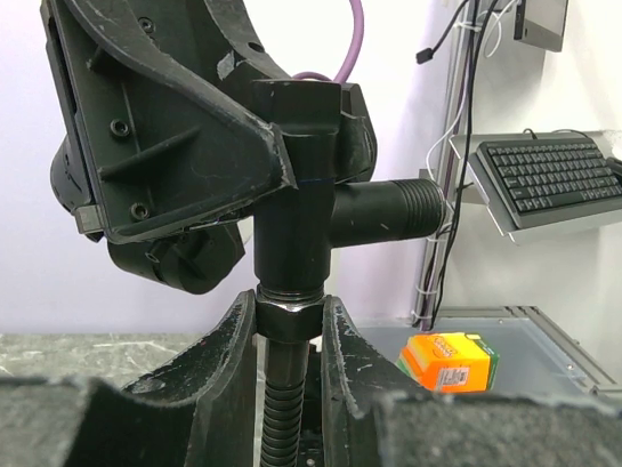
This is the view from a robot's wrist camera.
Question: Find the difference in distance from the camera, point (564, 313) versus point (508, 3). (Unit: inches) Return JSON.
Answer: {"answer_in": 14.2}

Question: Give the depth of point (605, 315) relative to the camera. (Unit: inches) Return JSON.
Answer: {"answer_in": 41.4}

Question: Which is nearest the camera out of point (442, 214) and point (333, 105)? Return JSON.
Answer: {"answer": "point (333, 105)"}

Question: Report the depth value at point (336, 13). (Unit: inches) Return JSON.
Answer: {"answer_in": 29.1}

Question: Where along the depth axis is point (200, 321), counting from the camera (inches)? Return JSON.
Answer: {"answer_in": 34.3}

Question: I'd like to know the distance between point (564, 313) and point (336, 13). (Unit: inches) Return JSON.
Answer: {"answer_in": 32.9}

